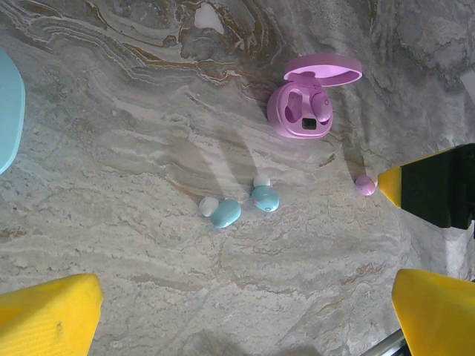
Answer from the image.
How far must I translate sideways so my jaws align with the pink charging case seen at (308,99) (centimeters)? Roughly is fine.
The side-to-side move that centers the gripper on the pink charging case seen at (308,99) is 5 centimetres right.
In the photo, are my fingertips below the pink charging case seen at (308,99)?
Yes.
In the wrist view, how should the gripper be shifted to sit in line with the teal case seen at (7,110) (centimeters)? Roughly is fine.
Relative to where the gripper currently aims, the teal case seen at (7,110) lies 9 centimetres left and 5 centimetres up.
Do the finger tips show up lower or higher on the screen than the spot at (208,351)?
In the image, the finger tips appear higher than the spot at (208,351).
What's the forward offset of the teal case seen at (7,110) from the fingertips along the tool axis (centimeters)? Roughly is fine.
Ignoring sideways offset, the teal case seen at (7,110) is ahead of the fingertips along the gripper's pointing direction by 4 centimetres.
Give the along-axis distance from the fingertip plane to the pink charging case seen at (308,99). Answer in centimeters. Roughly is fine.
Projected onto the approach axis, the distance from the fingertips to the pink charging case seen at (308,99) comes to 15 centimetres.
